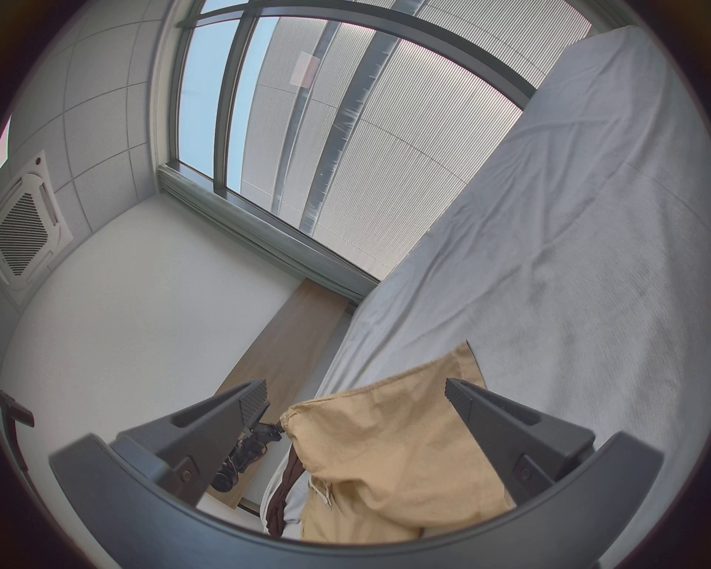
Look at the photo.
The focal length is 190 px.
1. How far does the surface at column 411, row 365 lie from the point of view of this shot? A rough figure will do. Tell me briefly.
About 0.4 meters.
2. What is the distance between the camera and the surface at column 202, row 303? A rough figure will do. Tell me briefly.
Roughly 1.1 meters from the viewpoint.
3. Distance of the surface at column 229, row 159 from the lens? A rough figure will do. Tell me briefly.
I'd estimate 1.2 meters.
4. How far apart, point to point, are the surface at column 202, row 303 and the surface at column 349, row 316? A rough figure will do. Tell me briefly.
Close to 1.1 meters.
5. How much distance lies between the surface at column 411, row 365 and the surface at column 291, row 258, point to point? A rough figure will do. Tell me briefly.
Roughly 1.2 meters in a straight line.
